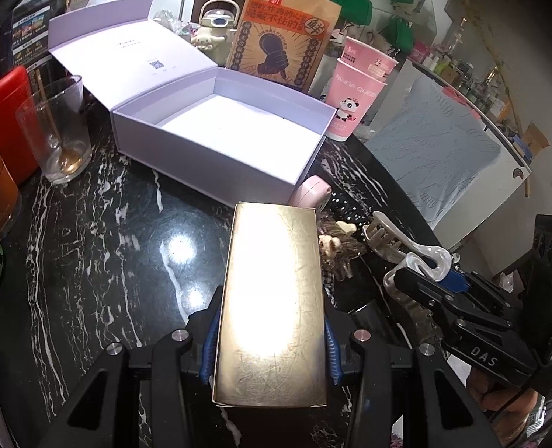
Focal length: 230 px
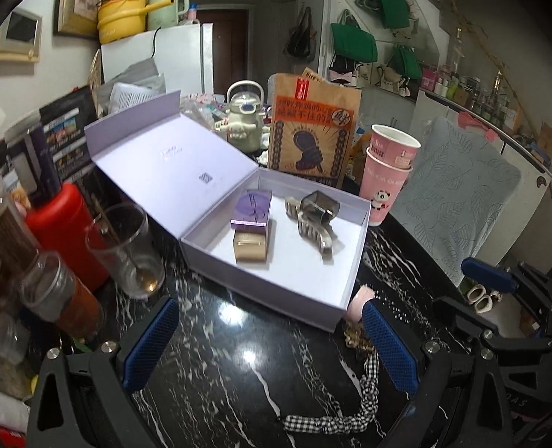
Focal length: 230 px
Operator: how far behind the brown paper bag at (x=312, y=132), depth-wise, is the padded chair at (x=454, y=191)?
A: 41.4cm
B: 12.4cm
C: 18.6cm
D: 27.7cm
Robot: D: 27.7cm
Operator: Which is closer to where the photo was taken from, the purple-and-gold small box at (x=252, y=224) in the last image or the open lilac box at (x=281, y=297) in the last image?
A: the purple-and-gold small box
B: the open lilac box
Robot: B: the open lilac box
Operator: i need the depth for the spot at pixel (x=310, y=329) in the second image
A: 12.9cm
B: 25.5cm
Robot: B: 25.5cm
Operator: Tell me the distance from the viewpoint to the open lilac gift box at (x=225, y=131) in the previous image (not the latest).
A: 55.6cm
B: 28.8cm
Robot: B: 28.8cm
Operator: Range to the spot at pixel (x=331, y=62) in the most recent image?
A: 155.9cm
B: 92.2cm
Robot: A: 155.9cm
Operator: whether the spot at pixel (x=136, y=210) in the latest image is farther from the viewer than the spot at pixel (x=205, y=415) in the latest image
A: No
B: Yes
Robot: B: Yes
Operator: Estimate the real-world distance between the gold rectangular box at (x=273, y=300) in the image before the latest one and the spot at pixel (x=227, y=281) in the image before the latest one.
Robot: 2.2cm
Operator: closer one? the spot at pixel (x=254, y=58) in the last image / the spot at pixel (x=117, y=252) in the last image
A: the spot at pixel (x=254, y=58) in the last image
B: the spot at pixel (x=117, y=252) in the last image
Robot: B: the spot at pixel (x=117, y=252) in the last image
